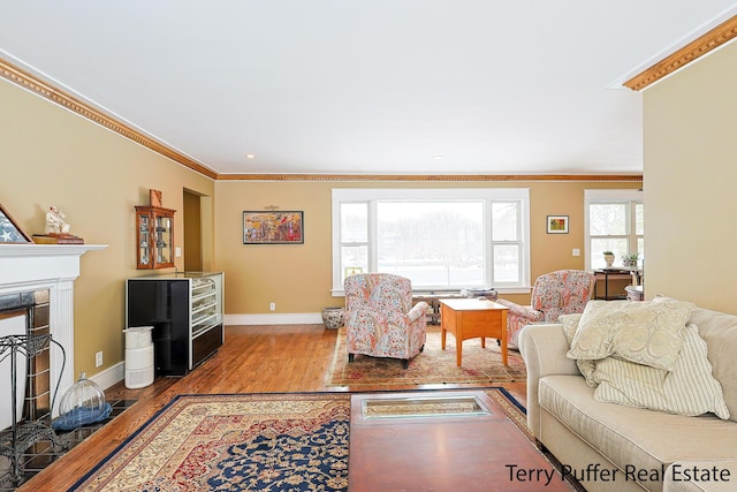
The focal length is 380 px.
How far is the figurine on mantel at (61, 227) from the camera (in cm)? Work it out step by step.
Edge pixels: (33, 239), (83, 239)
Actual span ≈ 36.7 cm
Apparent span = 83 - 33 = 50 px
Depth = focal length · actual span / apparent span = 380 · 36.7 / 50 = 278.9 cm
